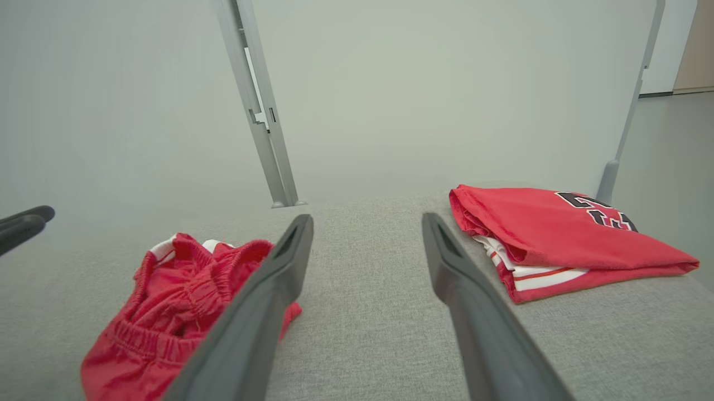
What is the distance between the camera and the shorts @ [168, 300]?
Answer:
7.5 inches
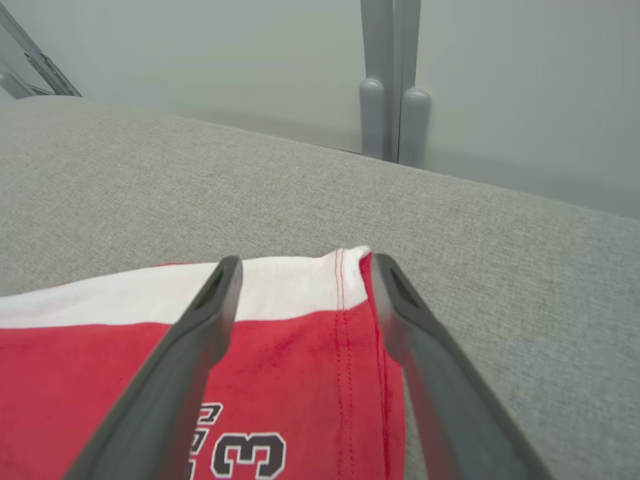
What is the distance between the camera and the garment @ [34, 373]?
Answer:
6.6 inches
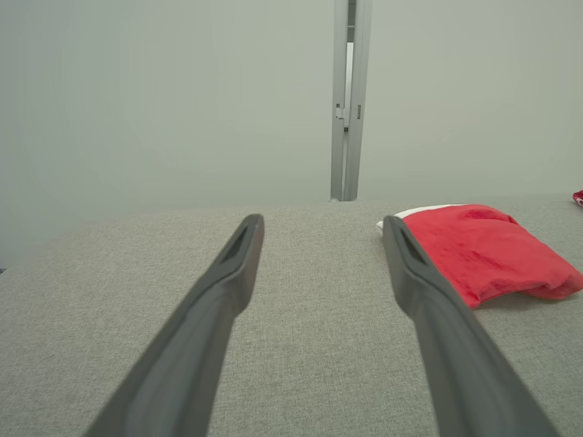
What is the distance between the camera and the spot at [130, 323]?
Answer:
11.4 inches
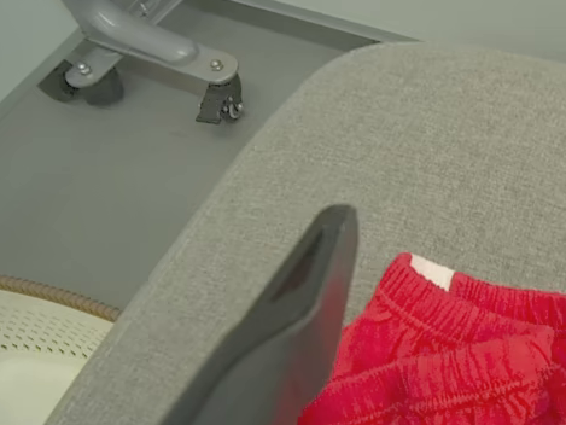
What is the distance between the camera and the spot at [378, 418]?
Answer:
7.8 inches
